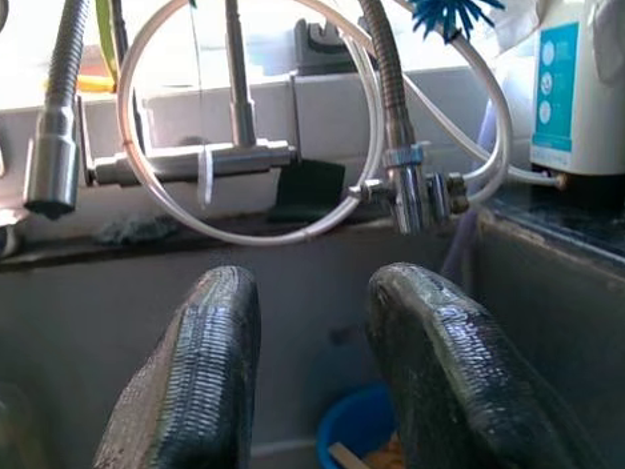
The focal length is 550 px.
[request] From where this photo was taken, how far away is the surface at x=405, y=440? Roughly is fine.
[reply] Somewhere near 8 centimetres.
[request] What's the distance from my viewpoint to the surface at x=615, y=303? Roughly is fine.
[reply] It's about 34 centimetres away.
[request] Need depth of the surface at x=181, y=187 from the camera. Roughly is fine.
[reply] That's 48 centimetres.
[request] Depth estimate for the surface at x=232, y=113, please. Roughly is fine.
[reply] Around 48 centimetres.
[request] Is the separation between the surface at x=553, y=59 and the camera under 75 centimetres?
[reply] yes
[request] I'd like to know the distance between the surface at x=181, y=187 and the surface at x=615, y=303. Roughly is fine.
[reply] Estimated: 35 centimetres.
